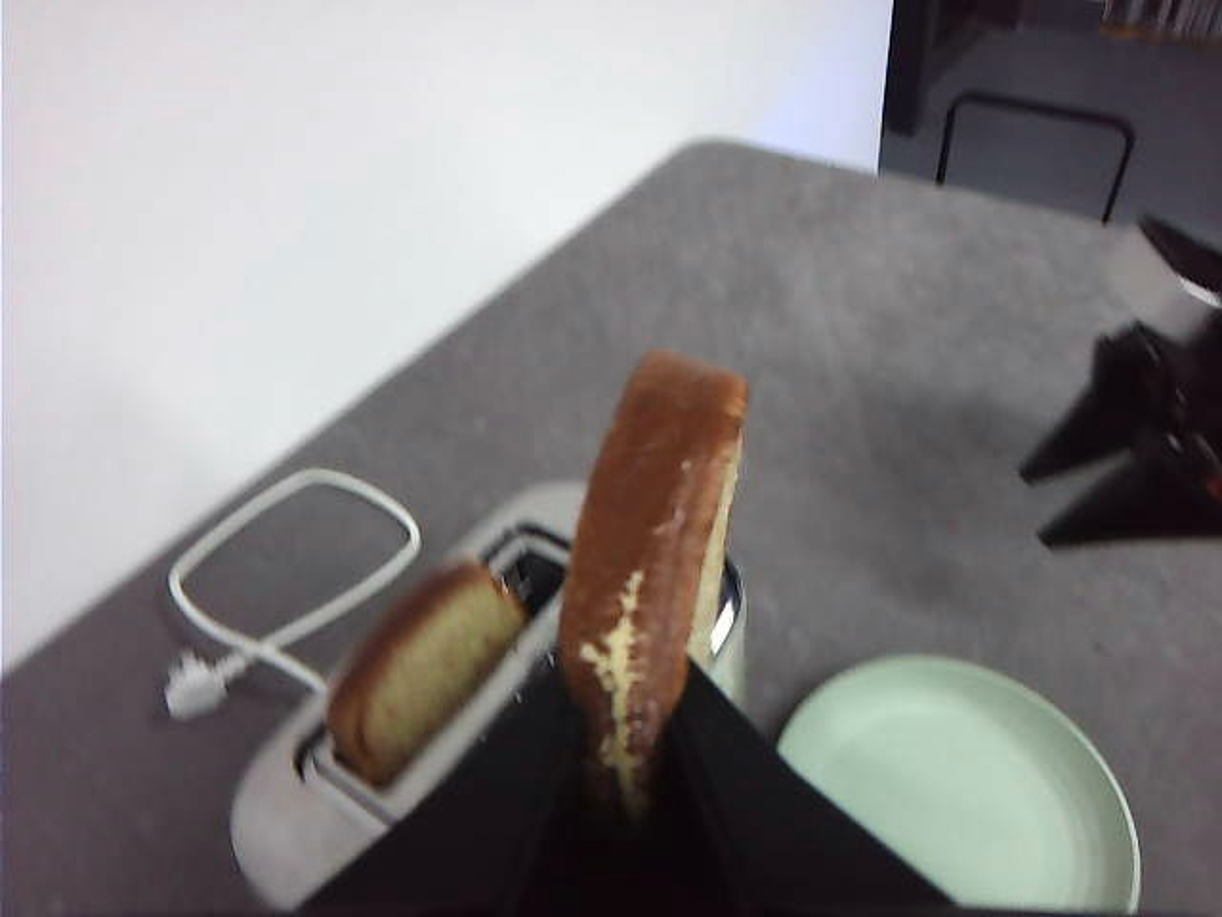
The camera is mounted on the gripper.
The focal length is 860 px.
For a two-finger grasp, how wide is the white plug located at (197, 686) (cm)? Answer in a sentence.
The real-world width of the white plug located at (197, 686) is close to 4.1cm.
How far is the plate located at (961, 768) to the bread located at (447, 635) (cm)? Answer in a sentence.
The vector from the plate located at (961, 768) to the bread located at (447, 635) has a length of 34.4cm.
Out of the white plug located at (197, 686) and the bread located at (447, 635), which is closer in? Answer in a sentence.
Of the white plug located at (197, 686) and the bread located at (447, 635), the lower depth value goes to the bread.
